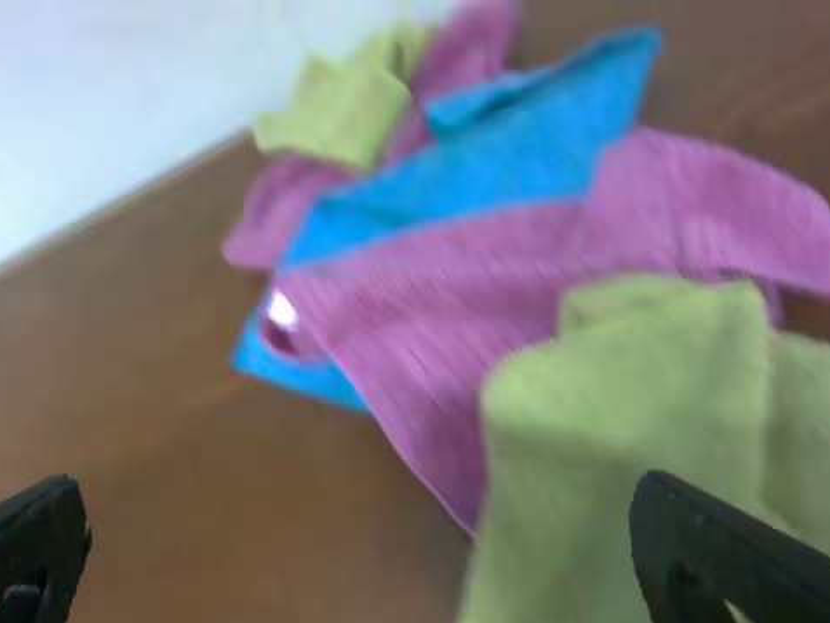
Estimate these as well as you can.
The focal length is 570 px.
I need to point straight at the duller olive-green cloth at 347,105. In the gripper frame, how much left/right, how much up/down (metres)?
left 0.005, then up 0.035

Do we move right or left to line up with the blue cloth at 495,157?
right

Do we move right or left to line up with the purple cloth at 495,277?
right

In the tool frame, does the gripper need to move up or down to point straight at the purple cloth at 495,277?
down

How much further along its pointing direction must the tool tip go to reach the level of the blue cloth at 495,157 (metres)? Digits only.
0.266

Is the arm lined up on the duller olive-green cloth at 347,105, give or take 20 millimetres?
No.

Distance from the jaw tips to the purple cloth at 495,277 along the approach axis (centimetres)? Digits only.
17.0

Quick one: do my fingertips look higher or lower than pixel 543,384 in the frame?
Lower.

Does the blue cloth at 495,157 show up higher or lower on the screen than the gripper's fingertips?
Higher.

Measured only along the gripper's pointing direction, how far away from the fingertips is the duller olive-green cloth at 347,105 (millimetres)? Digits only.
382

